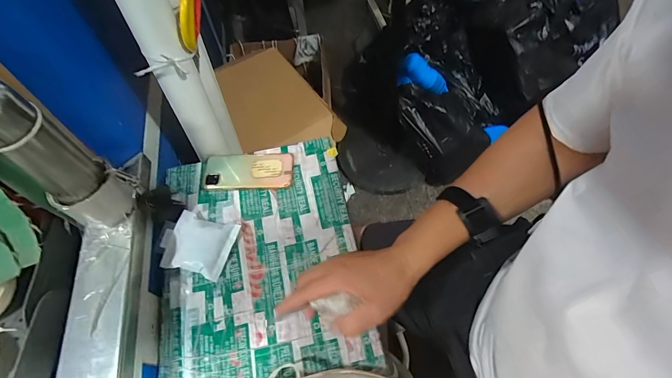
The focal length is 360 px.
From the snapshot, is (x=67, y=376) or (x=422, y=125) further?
(x=422, y=125)

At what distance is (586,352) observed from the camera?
0.283m

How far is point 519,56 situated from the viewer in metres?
1.214

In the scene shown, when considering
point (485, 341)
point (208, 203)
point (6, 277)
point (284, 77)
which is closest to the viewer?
point (485, 341)

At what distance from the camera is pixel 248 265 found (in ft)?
1.906

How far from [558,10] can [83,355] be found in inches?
58.14

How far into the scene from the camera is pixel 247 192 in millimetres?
654

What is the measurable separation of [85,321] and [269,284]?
0.796ft

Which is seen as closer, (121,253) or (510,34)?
(121,253)

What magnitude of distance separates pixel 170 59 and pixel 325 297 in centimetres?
40.1

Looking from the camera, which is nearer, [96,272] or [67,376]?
[67,376]

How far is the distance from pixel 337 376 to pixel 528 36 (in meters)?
1.212

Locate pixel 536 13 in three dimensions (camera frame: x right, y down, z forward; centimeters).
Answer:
(64.7, -56.5, 115.7)

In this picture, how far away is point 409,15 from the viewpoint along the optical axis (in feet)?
5.077

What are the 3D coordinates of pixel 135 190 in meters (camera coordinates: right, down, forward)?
(-0.304, 0.003, 0.543)

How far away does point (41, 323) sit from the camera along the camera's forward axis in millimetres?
487

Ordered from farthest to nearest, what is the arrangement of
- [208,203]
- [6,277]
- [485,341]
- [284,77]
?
[284,77] > [208,203] > [6,277] > [485,341]

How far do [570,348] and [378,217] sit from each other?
111.2 cm

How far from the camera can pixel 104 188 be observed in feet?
1.649

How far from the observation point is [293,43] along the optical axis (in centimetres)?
125.8

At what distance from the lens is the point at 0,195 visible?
0.466 meters

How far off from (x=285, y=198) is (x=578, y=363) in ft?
1.547

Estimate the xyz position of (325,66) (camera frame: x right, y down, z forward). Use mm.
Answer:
(-35, -404, 1185)
